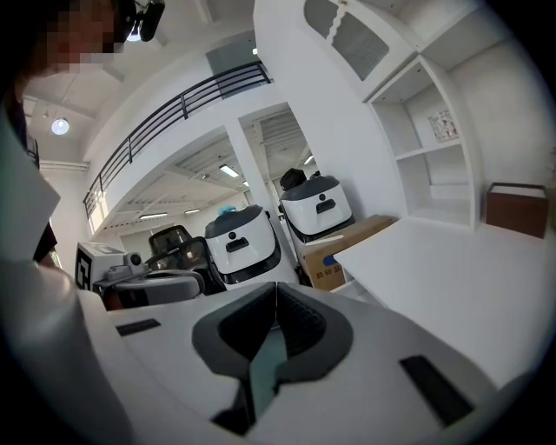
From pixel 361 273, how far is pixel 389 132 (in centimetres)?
52.0

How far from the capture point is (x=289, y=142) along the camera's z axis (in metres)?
3.414

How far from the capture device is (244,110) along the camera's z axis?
4.990 feet

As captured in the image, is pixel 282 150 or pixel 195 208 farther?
pixel 195 208

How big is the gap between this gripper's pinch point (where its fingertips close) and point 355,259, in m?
0.357

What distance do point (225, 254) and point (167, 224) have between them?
6238mm

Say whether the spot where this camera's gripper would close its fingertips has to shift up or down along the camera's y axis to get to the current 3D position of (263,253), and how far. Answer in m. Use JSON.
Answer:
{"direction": "down", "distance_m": 0.182}

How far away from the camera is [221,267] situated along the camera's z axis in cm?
90.1

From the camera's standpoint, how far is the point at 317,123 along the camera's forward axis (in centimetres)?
116.5

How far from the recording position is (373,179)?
81.0 centimetres

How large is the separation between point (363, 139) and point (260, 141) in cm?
248.3

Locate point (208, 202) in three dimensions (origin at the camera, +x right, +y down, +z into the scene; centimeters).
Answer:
(-301.8, -79.0, 516.6)

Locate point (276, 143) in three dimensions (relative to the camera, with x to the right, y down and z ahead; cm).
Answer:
(-8.2, -203.1, 317.9)

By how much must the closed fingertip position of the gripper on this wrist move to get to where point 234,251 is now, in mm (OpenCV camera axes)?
(-312, 168, 787)

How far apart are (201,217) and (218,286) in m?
5.255

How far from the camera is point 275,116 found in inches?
80.82

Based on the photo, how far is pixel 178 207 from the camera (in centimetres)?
437.4

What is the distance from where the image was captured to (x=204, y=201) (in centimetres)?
522.9

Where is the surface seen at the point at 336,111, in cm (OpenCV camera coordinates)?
(44.9, -86.2, 81.2)

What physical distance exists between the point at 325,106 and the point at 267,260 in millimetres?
1372

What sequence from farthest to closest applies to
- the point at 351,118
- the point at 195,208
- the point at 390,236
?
the point at 195,208 > the point at 351,118 > the point at 390,236

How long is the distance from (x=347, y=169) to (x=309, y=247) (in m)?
0.815

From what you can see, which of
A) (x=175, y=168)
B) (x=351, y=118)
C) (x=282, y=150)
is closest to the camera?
(x=351, y=118)

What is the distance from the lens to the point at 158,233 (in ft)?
2.376

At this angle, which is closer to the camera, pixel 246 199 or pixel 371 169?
pixel 371 169

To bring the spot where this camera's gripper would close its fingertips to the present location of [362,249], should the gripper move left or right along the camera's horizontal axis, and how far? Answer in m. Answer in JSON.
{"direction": "right", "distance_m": 0.287}
